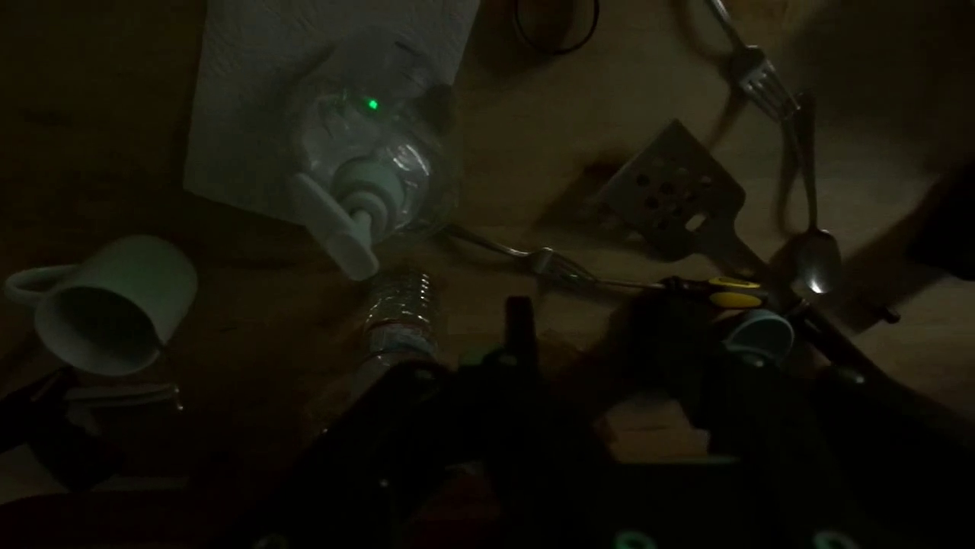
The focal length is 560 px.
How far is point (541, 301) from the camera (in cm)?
54.0
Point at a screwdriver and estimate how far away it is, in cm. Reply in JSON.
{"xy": [733, 291], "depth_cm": 52.6}
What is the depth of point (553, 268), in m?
0.517
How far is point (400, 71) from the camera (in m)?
0.328
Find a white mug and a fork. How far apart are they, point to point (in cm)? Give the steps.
White mug: at (157, 267), depth ~ 42.5 cm
Fork: at (555, 265), depth ~ 51.6 cm
Offset in the image plane ~ 31.3 cm
Depth offset = 51.6 - 42.5 = 9.1 cm
Total distance = sqrt(offset in the image plane**2 + depth offset**2) = sqrt(31.3**2 + 9.1**2) = 32.6 cm
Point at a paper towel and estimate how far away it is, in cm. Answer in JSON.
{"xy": [243, 115], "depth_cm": 41.7}
